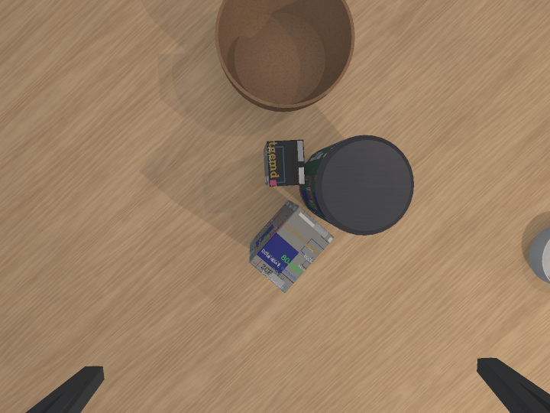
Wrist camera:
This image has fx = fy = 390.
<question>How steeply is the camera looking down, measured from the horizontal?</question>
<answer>85°</answer>
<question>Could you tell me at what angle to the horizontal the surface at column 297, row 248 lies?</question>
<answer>0°</answer>
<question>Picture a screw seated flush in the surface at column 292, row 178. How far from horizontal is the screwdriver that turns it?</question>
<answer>90°</answer>
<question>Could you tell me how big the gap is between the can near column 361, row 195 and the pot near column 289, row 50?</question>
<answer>3.8 cm</answer>
